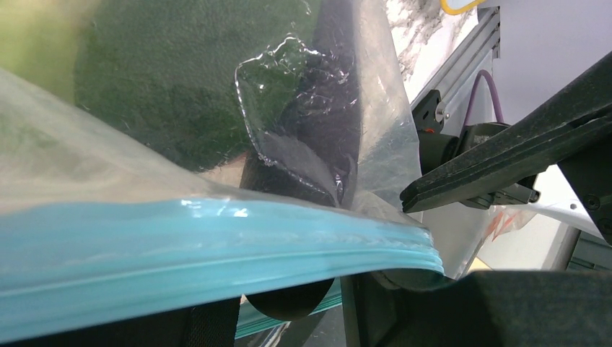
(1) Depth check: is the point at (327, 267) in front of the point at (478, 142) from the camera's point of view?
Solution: Yes
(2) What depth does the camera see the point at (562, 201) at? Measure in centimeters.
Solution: 30.2 cm
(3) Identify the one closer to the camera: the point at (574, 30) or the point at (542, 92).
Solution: The point at (574, 30)
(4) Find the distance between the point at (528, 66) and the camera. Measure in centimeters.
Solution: 54.9 cm
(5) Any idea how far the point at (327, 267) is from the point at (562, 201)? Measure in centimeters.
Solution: 33.5 cm
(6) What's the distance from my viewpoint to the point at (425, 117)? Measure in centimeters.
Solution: 42.9 cm
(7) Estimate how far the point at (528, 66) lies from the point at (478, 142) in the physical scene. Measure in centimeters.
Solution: 34.8 cm
